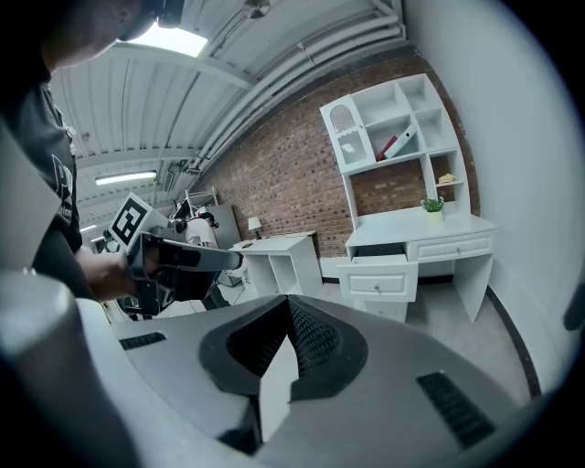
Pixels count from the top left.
The drawer at x=378, y=274 sits 0.57 meters from the camera.
The estimated depth of the surface at x=388, y=235 from the camera is 0.79 meters.
Measured from the camera, the surface at x=223, y=295 is 2.03 meters away.
The range from the camera to the surface at x=262, y=165 is 1.94 meters.
Measured from the camera, the surface at x=242, y=198 is 2.39 meters away.
The surface at x=338, y=204 and the surface at x=257, y=202 are 1.30 meters apart.
The estimated depth of the surface at x=257, y=202 from the camera is 2.20 meters.
The z-distance from the camera to the surface at x=278, y=229 is 2.09 meters.
